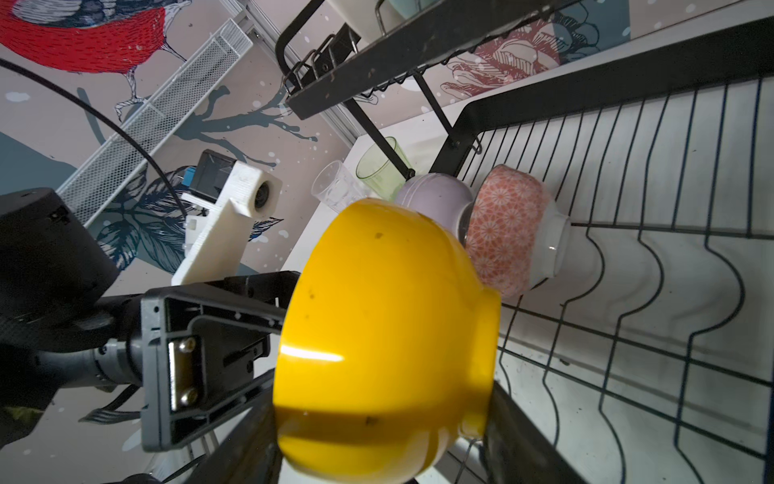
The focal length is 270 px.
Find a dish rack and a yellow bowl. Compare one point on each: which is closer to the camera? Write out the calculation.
Dish rack: at (635, 353), depth ≈ 19.7 cm
Yellow bowl: at (385, 374), depth ≈ 7.1 cm
Compare the depths: 7.1 < 19.7
Closer: yellow bowl
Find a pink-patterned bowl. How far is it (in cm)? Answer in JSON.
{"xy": [517, 236], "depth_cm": 19.5}
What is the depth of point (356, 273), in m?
0.077
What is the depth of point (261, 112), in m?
0.673
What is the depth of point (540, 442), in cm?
6.5
